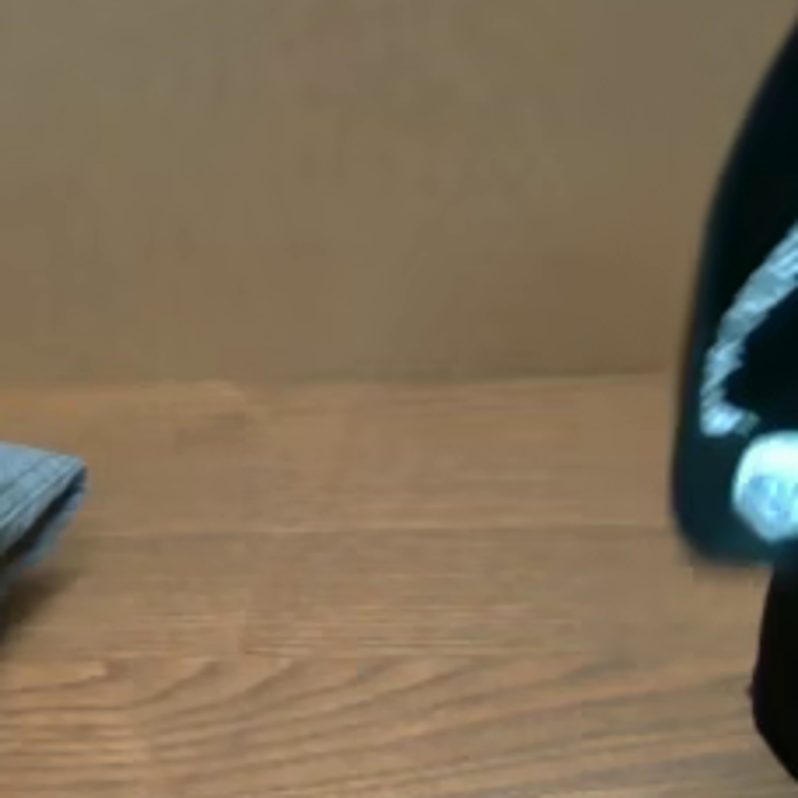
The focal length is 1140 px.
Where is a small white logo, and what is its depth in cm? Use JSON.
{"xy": [789, 467], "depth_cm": 16.5}
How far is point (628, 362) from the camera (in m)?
0.612
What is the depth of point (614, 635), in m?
0.414
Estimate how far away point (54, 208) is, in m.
0.567
